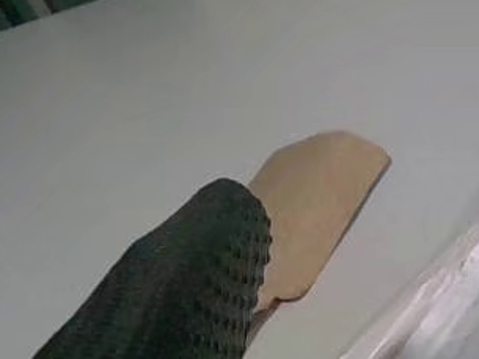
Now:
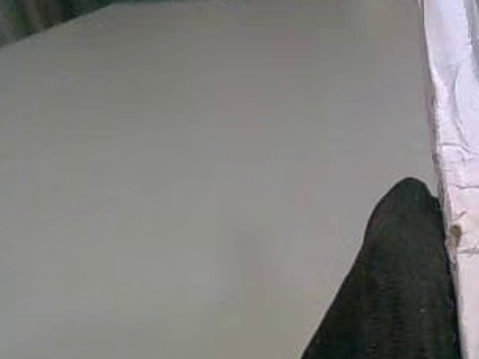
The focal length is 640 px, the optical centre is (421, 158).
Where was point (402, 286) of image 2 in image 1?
on the gripper
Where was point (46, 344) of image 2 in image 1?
out of view
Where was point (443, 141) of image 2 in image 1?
moved
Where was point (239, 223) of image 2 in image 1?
[12, 255]
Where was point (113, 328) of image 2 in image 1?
out of view
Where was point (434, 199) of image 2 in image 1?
on the gripper
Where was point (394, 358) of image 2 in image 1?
on the gripper
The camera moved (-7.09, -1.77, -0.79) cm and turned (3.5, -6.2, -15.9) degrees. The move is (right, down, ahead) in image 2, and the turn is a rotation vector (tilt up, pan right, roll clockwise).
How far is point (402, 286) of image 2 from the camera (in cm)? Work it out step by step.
Match in image 1: it moves with the camera, so can't triangulate
Depth by eye ≈ 6.9 cm
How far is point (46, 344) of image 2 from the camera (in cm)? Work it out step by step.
Match in image 1: out of view, so can't triangulate
Depth by eye ≈ 24.3 cm
